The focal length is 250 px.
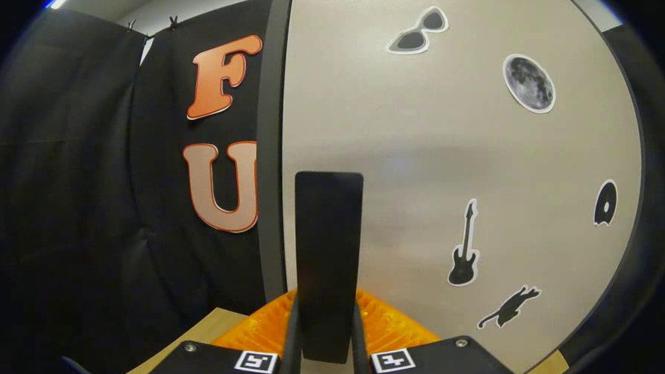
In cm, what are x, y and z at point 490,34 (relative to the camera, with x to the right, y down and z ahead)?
(10.9, -11.6, 10.5)

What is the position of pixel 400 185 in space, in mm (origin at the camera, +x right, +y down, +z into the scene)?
(40, -1, 136)

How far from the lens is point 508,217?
12.1 centimetres

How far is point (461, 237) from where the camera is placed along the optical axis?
131 millimetres

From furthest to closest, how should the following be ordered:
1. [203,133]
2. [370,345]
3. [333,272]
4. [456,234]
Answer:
[203,133], [456,234], [333,272], [370,345]

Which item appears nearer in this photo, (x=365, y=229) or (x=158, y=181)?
(x=365, y=229)

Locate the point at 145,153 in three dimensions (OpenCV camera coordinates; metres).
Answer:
(-0.591, -0.116, 0.587)

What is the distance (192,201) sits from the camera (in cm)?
59.4

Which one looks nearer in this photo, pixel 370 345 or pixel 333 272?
pixel 370 345

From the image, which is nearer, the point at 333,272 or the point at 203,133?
the point at 333,272

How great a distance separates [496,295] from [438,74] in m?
0.17

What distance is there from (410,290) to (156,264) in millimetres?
811

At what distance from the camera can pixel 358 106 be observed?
134 mm

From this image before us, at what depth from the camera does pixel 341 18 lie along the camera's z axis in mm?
127

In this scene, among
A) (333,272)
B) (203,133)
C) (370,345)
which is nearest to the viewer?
(370,345)

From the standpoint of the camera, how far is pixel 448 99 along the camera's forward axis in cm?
12.1

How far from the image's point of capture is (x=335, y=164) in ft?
0.47

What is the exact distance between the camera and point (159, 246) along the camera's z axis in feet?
1.96

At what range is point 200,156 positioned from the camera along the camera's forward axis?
58.4 centimetres

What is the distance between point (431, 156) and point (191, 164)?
2.098ft

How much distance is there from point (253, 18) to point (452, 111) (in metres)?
0.83

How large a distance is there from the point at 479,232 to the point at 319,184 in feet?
0.35

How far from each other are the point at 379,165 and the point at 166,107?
0.75m
